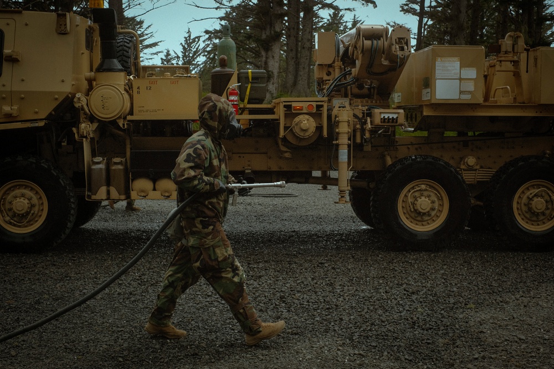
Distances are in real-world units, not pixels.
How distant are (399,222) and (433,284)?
161 centimetres

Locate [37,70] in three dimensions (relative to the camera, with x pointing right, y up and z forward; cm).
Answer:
(-292, 139, 798)

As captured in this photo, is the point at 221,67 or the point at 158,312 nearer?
the point at 158,312

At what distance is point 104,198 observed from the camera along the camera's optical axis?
8.08 metres

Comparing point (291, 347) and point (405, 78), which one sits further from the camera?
point (405, 78)

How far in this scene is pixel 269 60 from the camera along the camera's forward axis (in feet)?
77.8

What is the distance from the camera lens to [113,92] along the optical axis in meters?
7.99

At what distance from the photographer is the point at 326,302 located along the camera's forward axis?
6008 mm

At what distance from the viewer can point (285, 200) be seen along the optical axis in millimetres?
15070

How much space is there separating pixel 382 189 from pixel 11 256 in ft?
15.2

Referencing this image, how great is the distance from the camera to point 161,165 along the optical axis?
26.8ft

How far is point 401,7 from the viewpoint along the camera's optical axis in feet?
127

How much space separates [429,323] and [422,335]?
33 centimetres

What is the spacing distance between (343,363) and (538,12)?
2076cm

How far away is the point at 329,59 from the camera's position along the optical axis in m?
9.52

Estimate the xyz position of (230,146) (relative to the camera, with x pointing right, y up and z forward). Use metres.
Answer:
(-0.62, 0.50, 8.67)

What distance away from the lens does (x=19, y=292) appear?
639cm

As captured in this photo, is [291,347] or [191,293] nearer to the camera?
[291,347]

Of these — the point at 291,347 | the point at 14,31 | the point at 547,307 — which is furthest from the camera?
the point at 14,31

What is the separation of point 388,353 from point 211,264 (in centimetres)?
143

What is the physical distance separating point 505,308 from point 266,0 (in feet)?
68.3

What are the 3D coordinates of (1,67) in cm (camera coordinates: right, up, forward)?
(-335, 142, 795)

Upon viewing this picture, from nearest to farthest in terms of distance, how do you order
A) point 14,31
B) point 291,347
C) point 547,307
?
point 291,347, point 547,307, point 14,31
